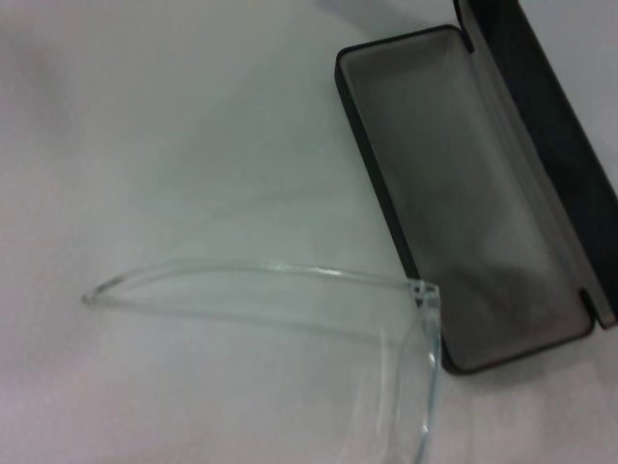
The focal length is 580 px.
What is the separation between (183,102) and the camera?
30.0 centimetres

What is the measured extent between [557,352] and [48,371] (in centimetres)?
22.4

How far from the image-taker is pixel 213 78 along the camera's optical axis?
12.00 inches

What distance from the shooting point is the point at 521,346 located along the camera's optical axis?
0.842 ft

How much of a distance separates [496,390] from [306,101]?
168mm

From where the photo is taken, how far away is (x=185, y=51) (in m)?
0.31

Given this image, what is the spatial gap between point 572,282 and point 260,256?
0.469 ft

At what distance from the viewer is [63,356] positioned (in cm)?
25.4

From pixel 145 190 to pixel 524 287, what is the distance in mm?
183

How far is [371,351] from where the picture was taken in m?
0.26

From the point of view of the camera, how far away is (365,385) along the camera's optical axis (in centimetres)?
25.8

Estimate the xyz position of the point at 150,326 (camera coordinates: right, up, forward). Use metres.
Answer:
(-0.073, -0.041, 0.261)

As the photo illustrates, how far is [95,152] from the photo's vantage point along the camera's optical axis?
0.945ft

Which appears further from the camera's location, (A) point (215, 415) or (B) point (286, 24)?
(B) point (286, 24)

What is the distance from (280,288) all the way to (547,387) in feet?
0.42

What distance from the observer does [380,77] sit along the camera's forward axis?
0.971 feet

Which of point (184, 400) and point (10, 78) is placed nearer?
point (184, 400)

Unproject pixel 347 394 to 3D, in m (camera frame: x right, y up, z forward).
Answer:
(0.014, -0.070, 0.256)

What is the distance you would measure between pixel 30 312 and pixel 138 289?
4.6 centimetres

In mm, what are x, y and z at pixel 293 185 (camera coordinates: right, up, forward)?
(-11, 24, 289)
